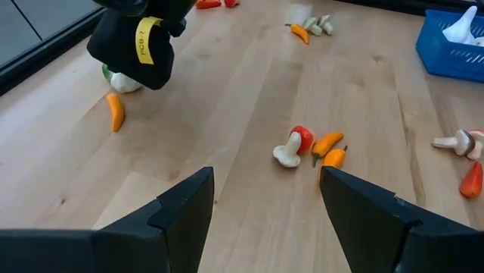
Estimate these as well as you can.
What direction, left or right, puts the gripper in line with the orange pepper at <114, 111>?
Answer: left
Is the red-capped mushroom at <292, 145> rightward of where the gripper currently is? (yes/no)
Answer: yes
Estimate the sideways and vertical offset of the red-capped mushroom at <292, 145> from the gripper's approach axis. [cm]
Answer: 3.8cm to the right / 3.5cm down
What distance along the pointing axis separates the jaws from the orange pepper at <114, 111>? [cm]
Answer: 17.7cm
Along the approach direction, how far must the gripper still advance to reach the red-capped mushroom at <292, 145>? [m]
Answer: 0.133m
